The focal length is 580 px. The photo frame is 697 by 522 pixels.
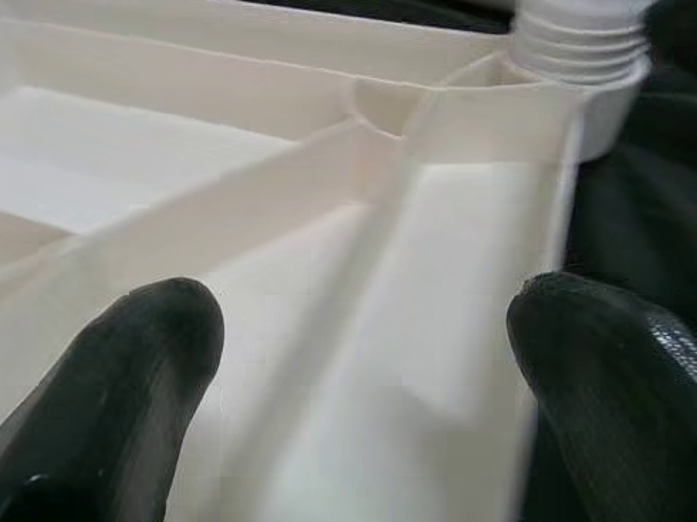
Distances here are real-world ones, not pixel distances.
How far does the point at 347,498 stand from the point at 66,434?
0.265 feet

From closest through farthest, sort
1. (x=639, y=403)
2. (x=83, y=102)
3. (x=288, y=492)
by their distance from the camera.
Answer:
(x=639, y=403)
(x=288, y=492)
(x=83, y=102)

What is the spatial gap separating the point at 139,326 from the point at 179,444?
0.066 ft

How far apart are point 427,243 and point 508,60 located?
0.300ft

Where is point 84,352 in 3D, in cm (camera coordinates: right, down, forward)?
(-3.3, 1.1, 6.9)

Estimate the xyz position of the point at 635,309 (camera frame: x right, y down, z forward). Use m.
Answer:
(0.037, 0.006, 0.077)

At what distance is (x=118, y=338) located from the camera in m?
0.071

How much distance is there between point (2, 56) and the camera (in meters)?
0.253

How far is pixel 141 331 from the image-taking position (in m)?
0.073

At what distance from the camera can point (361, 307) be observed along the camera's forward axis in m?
0.161

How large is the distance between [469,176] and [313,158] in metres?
0.057

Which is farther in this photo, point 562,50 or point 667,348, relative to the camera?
point 562,50

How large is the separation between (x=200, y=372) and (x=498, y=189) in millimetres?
138

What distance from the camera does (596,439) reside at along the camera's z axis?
0.249 feet

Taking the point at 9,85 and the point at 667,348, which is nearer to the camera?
the point at 667,348

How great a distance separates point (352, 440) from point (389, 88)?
13.1 centimetres

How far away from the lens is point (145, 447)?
0.065 metres

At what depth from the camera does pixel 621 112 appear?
0.721 ft

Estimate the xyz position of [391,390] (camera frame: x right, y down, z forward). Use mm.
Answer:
(10, 32, 143)

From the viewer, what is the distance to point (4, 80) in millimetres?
257

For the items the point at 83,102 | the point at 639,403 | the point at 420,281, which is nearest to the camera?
the point at 639,403

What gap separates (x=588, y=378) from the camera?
0.078 metres

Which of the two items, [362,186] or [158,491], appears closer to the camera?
[158,491]
